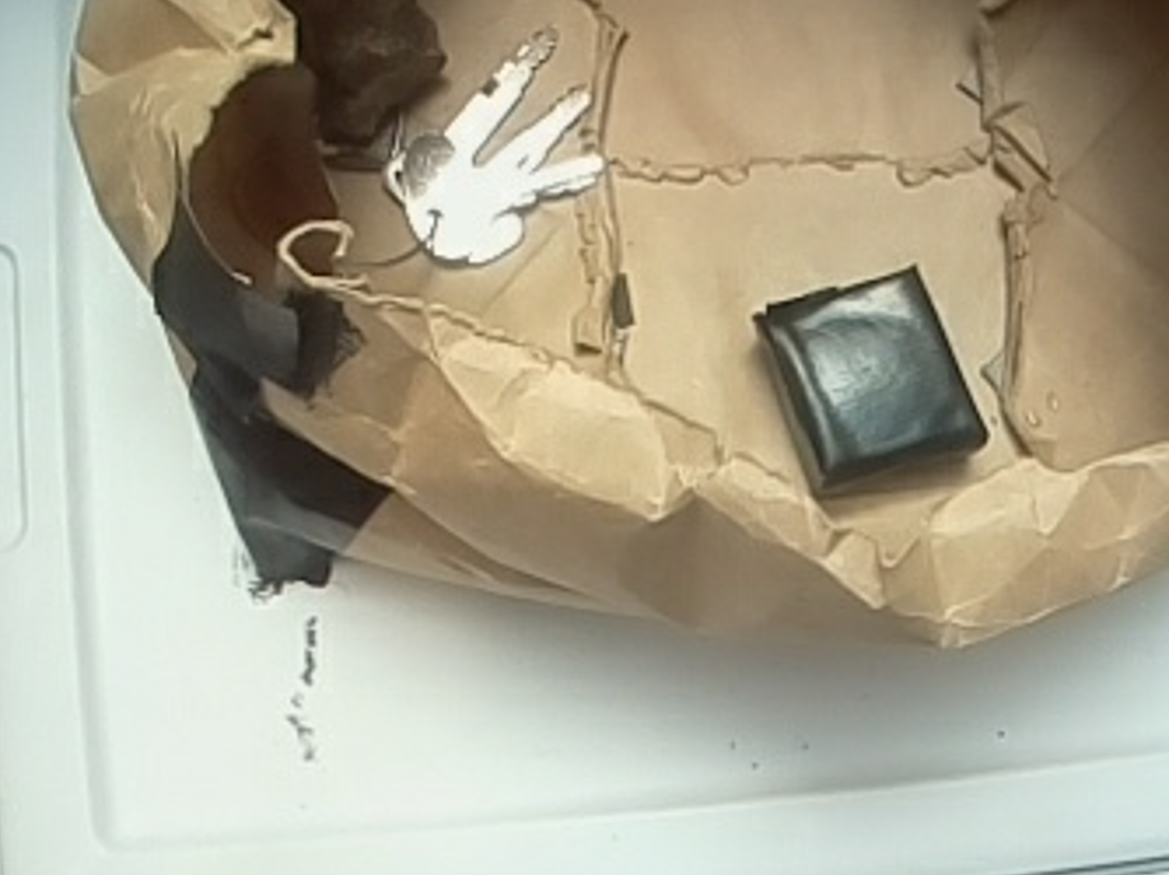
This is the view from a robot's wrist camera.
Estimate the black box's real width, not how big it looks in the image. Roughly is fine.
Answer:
Approximately 0.04 meters.
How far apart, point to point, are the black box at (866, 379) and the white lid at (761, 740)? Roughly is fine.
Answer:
About 0.09 meters.
